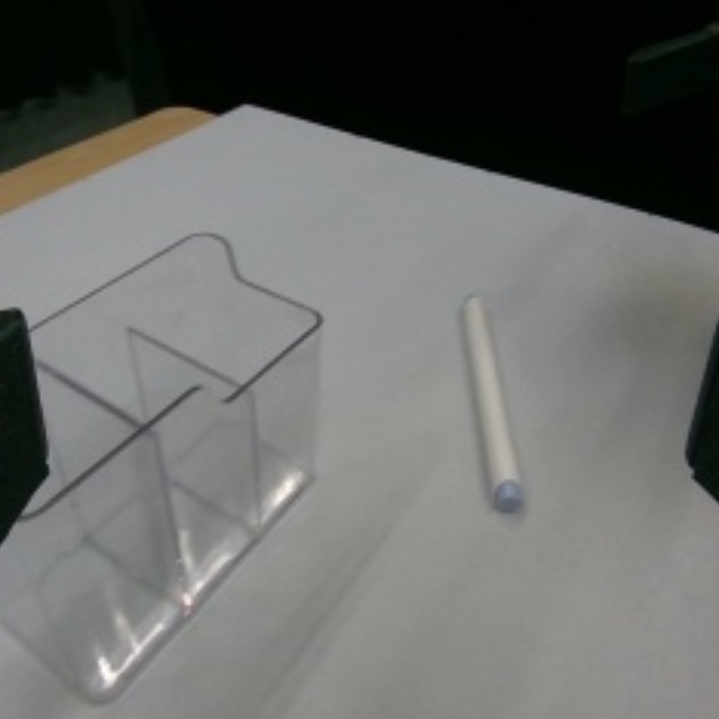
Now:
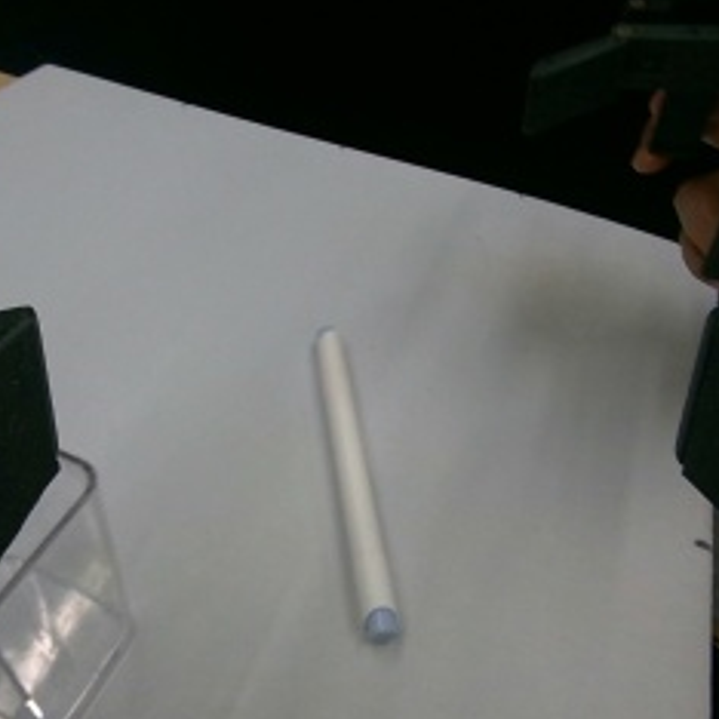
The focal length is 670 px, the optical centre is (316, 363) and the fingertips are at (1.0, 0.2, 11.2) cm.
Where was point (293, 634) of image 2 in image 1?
[436, 497]
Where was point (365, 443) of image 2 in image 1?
[499, 379]
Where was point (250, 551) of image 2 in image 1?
[403, 441]
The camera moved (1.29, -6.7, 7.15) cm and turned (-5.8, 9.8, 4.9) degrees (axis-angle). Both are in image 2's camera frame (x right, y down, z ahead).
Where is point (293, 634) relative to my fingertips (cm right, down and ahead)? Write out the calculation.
Match in image 1: (436, 497)
Lens distortion: small
Without the rotation = (436, 497) rotated by (5.8, -9.8, -4.9) degrees = (327, 420)
Parallax in y = 420 - 634 = -214 px
Pixels from centre = 420 - 363 = 57 px
Depth = (focal length * move down - pixels from centre * move ahead) / parallax = (670 * (-6.7) - 57 * 7.15) / (-214) = (-4489 - 407.55) / (-214) = -4896.55 / (-214) = 22.9 cm
Right of the camera = (x - centre x) * depth / focal length = (293 - 316) * 22.9 / 670 = -0.8 cm
Down from the camera = (y - centre y) * depth / focal length = (634 - 363) * 22.9 / 670 = 9.3 cm
From the fingertips = (right, down, depth) - fingertips = (-0.8, 9.3, 22.9) - (1.0, 0.2, 11.2) = (-1.8, 9.1, 11.7) cm
Would the fingertips close on that exact spot? no
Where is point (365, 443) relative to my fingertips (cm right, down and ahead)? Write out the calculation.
Match in image 1: (499, 379)
Lens distortion: small
Without the rotation = (499, 379) rotated by (5.8, -9.8, -4.9) degrees = (379, 301)
Parallax in y = 301 - 443 = -142 px
Pixels from centre = 301 - 363 = -62 px
Depth = (focal length * move down - pixels from centre * move ahead) / parallax = (670 * (-6.7) - (-62) * 7.15) / (-142) = (-4489 - (-443.3)) / (-142) = -4045.7 / (-142) = 28.5 cm
Right of the camera = (x - centre x) * depth / focal length = (365 - 316) * 28.5 / 670 = 2.1 cm
Down from the camera = (y - centre y) * depth / focal length = (443 - 363) * 28.5 / 670 = 3.4 cm
From the fingertips = (right, down, depth) - fingertips = (2.1, 3.4, 28.5) - (1.0, 0.2, 11.2) = (1.1, 3.2, 17.3) cm
Would the fingertips close on that exact spot? no
